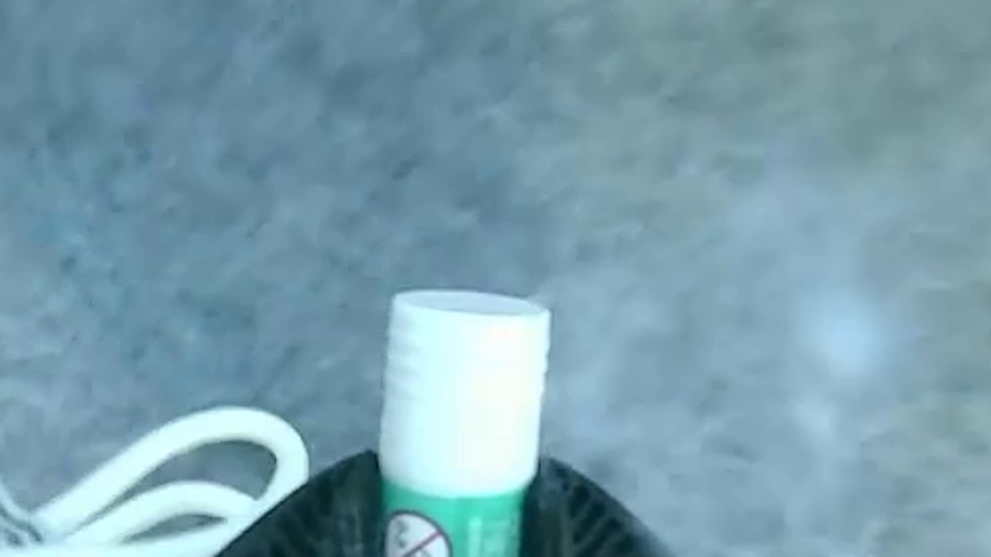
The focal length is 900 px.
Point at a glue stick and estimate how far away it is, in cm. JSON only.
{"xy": [463, 399], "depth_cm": 11.6}
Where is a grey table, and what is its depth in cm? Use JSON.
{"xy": [795, 127], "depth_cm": 17.4}
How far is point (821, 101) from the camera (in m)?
0.174
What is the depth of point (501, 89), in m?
0.178
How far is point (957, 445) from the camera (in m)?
0.176
